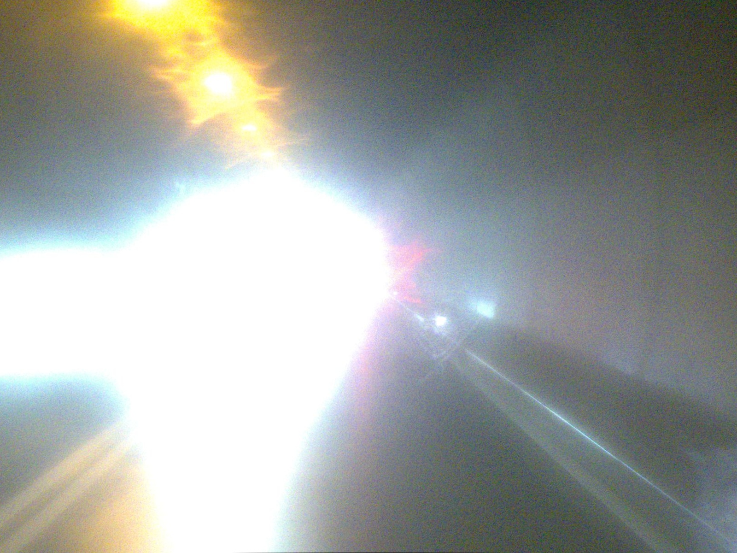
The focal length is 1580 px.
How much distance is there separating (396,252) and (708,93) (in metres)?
20.8

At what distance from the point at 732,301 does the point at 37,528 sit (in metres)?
7.38

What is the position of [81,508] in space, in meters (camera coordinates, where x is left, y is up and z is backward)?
(1.74, -1.40, -9.58)

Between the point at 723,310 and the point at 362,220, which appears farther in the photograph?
the point at 362,220

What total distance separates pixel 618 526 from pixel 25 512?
349 cm

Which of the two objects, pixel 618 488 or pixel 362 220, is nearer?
pixel 618 488

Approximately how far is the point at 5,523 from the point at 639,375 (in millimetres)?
9744

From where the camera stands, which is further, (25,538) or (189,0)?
(189,0)

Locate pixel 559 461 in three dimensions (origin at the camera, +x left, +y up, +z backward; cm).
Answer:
(-145, -139, -1198)

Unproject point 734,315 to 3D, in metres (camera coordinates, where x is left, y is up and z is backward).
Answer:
(-3.16, -0.34, -13.60)

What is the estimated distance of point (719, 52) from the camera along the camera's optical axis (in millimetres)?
13406

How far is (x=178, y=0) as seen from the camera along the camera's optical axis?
20443mm

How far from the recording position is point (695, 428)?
13007 millimetres

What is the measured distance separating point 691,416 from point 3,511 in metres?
6.88

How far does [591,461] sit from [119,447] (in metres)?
3.73

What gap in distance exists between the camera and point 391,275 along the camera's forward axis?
1402 inches

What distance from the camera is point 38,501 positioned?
31.7 ft

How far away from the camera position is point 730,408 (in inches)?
528

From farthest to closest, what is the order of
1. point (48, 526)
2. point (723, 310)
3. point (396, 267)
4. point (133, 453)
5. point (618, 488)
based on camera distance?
point (396, 267) → point (723, 310) → point (133, 453) → point (618, 488) → point (48, 526)

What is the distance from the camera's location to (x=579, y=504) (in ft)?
32.6

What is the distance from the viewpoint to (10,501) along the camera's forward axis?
9219 millimetres

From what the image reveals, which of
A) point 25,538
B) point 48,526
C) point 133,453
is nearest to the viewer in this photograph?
point 25,538

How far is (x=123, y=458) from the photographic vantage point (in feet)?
39.6
